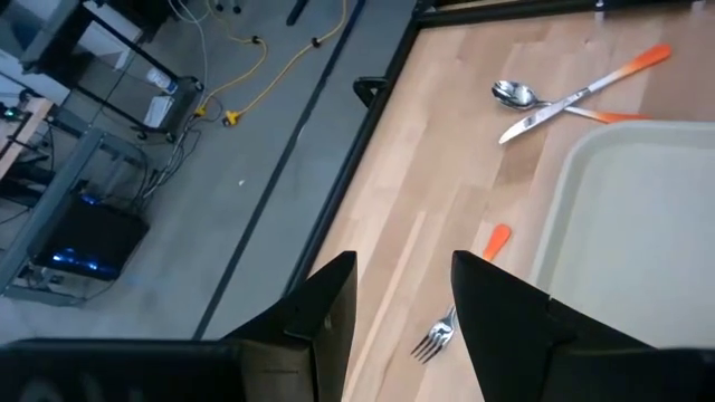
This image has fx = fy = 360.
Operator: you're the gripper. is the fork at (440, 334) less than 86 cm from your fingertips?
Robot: yes
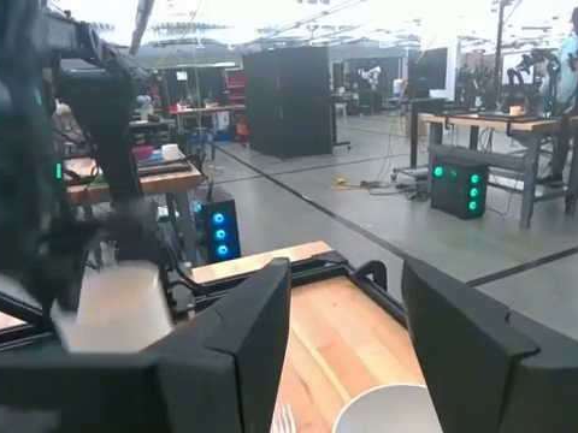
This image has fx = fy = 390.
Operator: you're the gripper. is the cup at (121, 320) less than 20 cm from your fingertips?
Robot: no
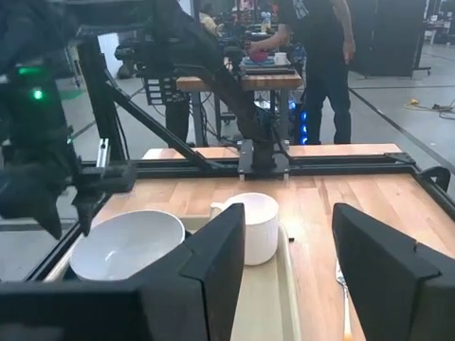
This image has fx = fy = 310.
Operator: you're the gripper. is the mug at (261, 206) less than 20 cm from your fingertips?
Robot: no
